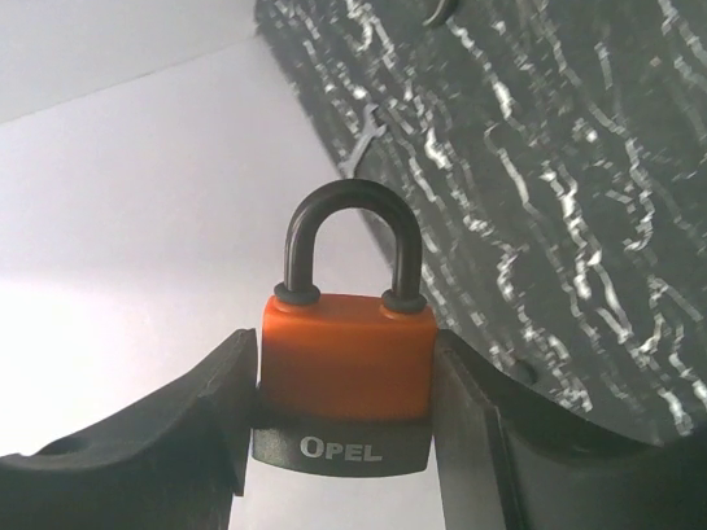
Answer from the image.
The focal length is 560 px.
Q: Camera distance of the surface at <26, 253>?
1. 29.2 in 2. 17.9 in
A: 1. 29.2 in
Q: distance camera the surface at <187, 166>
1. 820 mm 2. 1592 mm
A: 1. 820 mm
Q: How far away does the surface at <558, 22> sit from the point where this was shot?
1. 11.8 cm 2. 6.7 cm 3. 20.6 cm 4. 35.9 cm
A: 4. 35.9 cm
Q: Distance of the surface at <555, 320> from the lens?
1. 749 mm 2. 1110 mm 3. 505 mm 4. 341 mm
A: 3. 505 mm
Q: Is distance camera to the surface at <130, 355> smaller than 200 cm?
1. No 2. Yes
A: 2. Yes
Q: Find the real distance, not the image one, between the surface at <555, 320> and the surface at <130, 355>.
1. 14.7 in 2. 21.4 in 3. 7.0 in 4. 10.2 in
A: 2. 21.4 in
